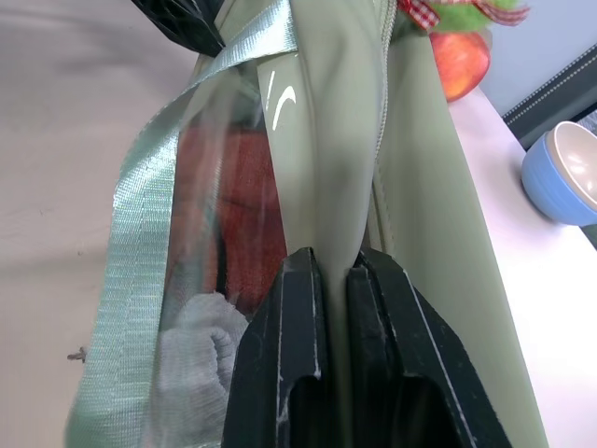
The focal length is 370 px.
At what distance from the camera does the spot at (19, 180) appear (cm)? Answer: 19.7 cm.
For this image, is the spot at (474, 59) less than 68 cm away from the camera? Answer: Yes.
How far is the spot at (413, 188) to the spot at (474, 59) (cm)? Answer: 34.7 cm.
